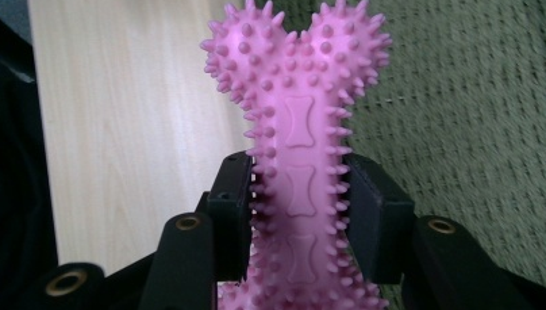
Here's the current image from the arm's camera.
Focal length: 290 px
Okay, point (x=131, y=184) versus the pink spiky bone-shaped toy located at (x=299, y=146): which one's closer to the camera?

The pink spiky bone-shaped toy located at (x=299, y=146)

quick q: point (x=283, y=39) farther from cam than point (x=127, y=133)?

No

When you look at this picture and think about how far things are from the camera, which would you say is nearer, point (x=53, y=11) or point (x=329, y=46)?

Point (x=329, y=46)

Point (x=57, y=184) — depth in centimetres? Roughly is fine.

~29 cm

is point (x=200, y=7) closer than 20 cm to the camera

No

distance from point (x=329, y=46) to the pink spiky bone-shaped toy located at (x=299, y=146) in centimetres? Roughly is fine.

~3 cm

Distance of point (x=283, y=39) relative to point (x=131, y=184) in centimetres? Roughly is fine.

~25 cm

